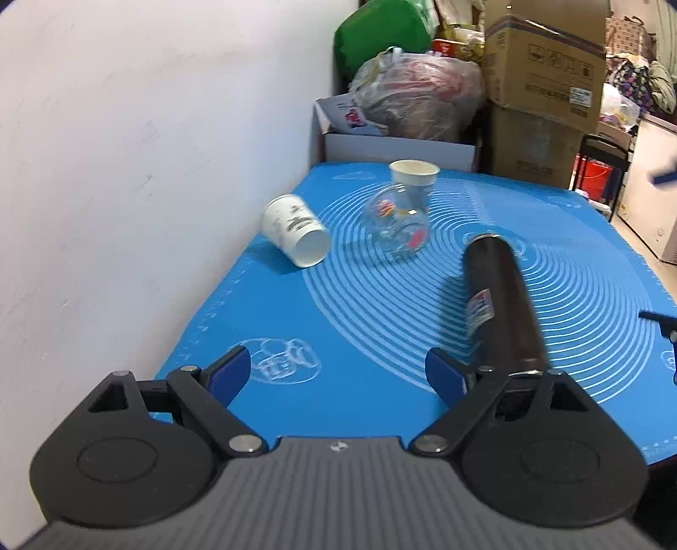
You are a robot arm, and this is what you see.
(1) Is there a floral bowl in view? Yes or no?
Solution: no
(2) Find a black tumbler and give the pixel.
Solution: column 502, row 305
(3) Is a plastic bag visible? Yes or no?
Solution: yes
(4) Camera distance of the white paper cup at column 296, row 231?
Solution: 0.354 metres
